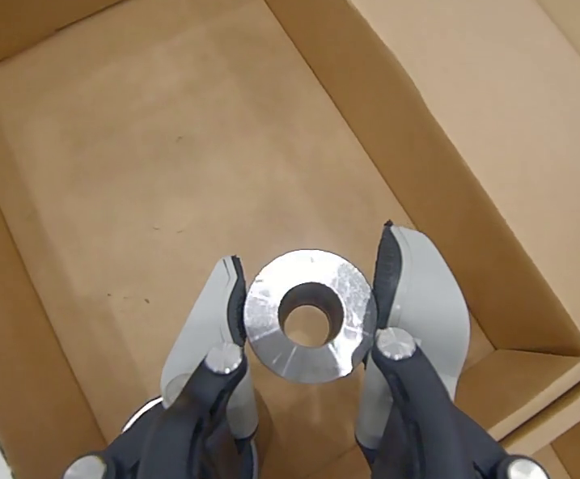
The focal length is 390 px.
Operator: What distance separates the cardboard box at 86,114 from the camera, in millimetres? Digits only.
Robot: 241
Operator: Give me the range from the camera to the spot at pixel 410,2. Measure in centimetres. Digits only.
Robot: 19.7
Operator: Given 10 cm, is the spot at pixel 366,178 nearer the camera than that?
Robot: No.
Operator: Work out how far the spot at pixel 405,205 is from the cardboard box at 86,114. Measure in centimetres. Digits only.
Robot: 19.6
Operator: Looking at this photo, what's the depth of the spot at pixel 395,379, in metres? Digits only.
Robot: 0.081
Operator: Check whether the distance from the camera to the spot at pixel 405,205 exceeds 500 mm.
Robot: No.
